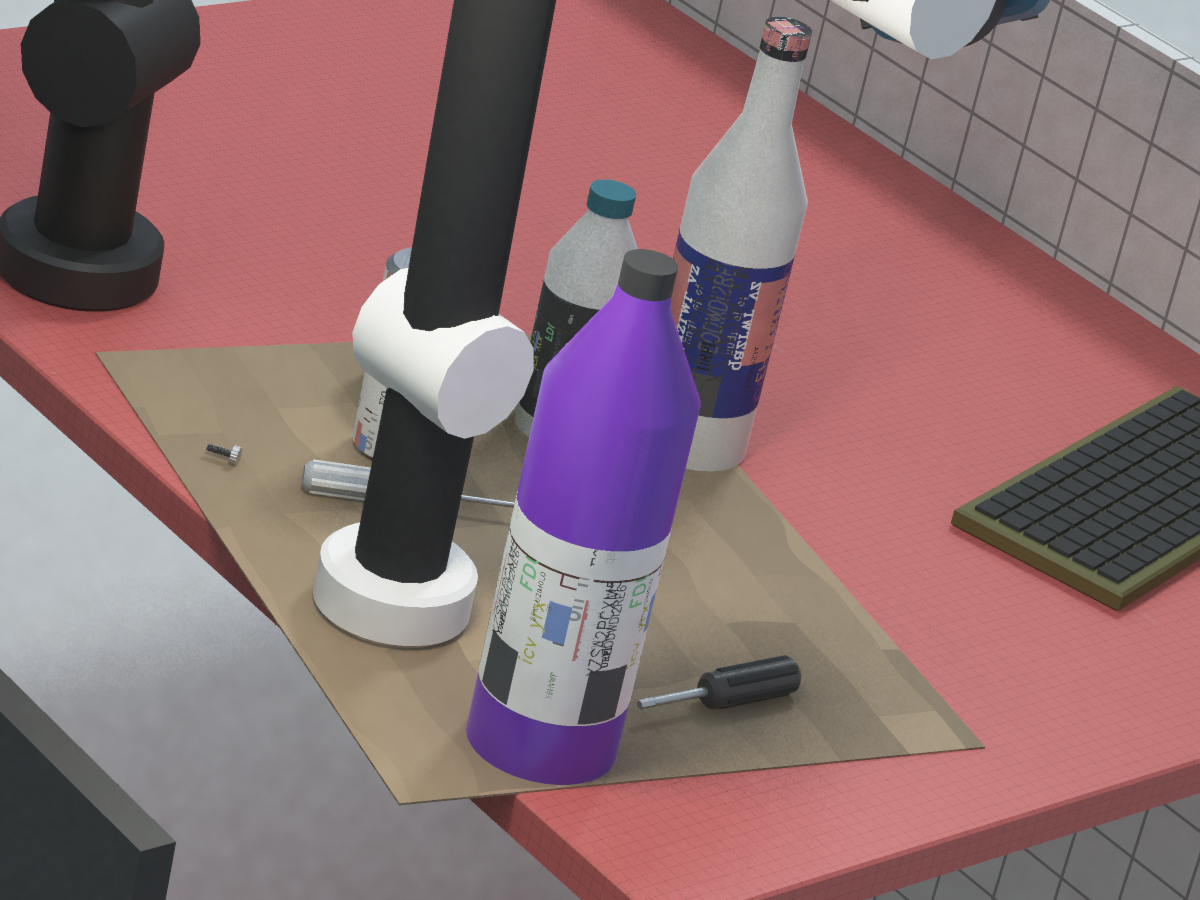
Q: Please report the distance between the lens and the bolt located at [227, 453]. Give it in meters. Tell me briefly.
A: Somewhere near 2.57 m.
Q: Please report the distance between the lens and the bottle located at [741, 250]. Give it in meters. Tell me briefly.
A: Somewhere near 2.61 m.
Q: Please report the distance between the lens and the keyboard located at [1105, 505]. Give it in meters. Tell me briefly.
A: Somewhere near 2.72 m.
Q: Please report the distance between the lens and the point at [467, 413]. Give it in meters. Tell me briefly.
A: Somewhere near 2.36 m.
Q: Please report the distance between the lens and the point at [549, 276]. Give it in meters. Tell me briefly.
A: Somewhere near 2.64 m.
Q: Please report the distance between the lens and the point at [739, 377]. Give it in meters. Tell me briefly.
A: Somewhere near 2.66 m.
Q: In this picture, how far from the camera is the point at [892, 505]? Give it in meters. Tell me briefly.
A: Roughly 2.70 m from the viewpoint.
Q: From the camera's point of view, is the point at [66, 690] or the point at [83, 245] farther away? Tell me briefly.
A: The farther one is the point at [66, 690].
